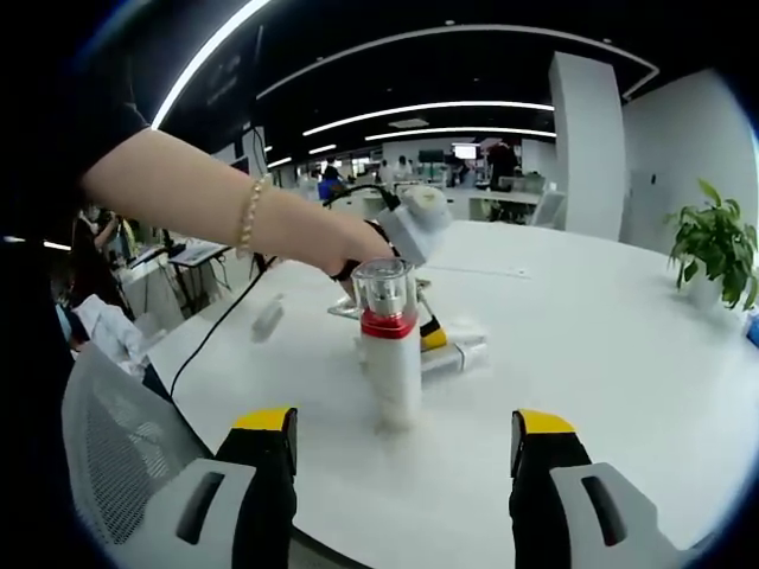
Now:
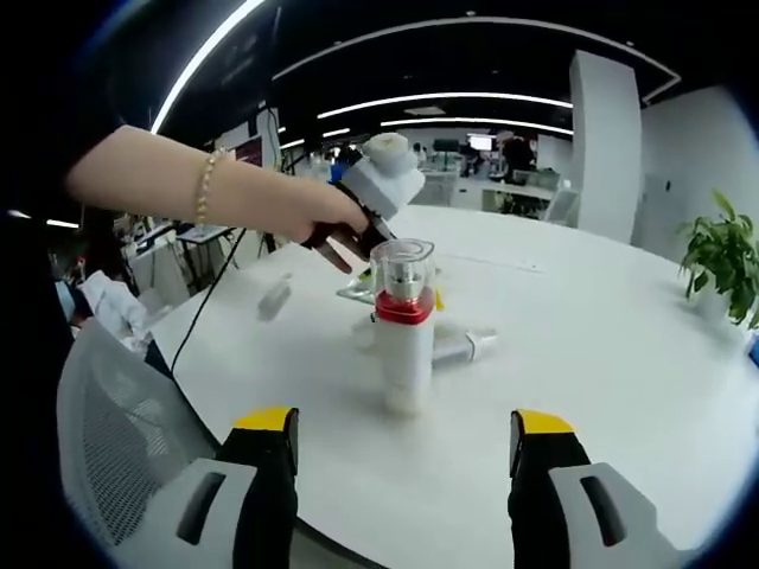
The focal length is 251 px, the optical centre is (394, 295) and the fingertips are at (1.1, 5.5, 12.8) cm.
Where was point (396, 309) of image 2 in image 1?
[380, 325]
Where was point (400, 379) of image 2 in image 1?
[389, 393]
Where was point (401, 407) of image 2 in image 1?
[393, 419]
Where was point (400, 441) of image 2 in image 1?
[394, 453]
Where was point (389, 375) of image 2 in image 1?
[379, 388]
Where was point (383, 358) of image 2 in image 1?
[372, 373]
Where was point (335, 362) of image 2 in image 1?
[328, 378]
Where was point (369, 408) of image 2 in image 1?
[363, 421]
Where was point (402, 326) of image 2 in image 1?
[387, 341]
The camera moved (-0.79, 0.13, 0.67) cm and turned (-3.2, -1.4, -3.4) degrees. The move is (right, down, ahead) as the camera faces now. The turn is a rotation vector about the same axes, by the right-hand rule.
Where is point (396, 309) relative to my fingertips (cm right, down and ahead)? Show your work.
In image 1: (380, 325)
Lens distortion: small
With the camera's turn undone = (380, 325) rotated by (3.2, 1.4, 3.4) degrees = (385, 310)
Disparity in x = 385 - 396 = -11 px
Pixels from centre = 385 - 394 = -9 px
Depth = (focal length * move right - pixels from centre * move ahead) / disparity = (251 * (-0.79) - (-9) * 0.67) / (-11) = (-198.29 - (-6.03)) / (-11) = -192.26 / (-11) = 17.5 cm
Right of the camera = (x - centre x) * depth / focal length = (396 - 394) * 17.5 / 251 = 0.1 cm
Down from the camera = (y - centre y) * depth / focal length = (309 - 295) * 17.5 / 251 = 1.0 cm
From the fingertips = (right, down, depth) - fingertips = (0.1, 1.0, 17.5) - (1.1, 5.5, 12.8) = (-1.0, -4.5, 4.7) cm
Between the fingers? no
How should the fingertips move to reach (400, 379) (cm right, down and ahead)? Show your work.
In image 1: (389, 393)
Lens distortion: small
With the camera's turn undone = (389, 393) rotated by (3.2, 1.4, 3.4) degrees = (390, 377)
Disparity in x = 390 - 400 = -10 px
Pixels from centre = 390 - 394 = -4 px
Depth = (focal length * move right - pixels from centre * move ahead) / disparity = (251 * (-0.79) - (-4) * 0.67) / (-10) = (-198.29 - (-2.68)) / (-10) = -195.61 / (-10) = 19.6 cm
Right of the camera ≈ 0.4 cm
Down from the camera ≈ 6.8 cm
From the fingertips = (right, down, depth) - fingertips = (0.4, 6.8, 19.6) - (1.1, 5.5, 12.8) = (-0.7, 1.3, 6.8) cm
Between the fingers? no
